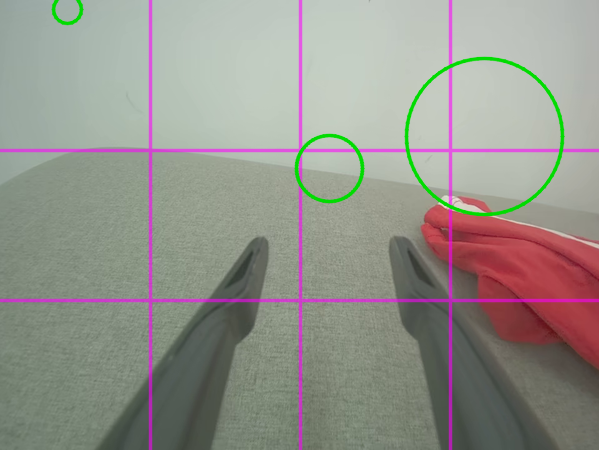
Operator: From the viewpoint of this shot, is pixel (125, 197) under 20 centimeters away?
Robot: no
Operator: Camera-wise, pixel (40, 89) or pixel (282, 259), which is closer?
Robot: The closer one is pixel (282, 259).
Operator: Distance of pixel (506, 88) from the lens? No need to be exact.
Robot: Looks like 54 centimeters.
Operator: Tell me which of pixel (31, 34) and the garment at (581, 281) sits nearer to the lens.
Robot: The garment at (581, 281) is closer to the camera.
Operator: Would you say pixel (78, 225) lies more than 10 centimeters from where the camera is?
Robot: yes
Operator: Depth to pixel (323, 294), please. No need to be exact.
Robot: That's 23 centimeters.
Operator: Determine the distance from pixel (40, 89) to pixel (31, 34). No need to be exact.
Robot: Estimated: 9 centimeters.
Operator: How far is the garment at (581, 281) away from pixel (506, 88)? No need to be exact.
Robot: My estimate is 49 centimeters.
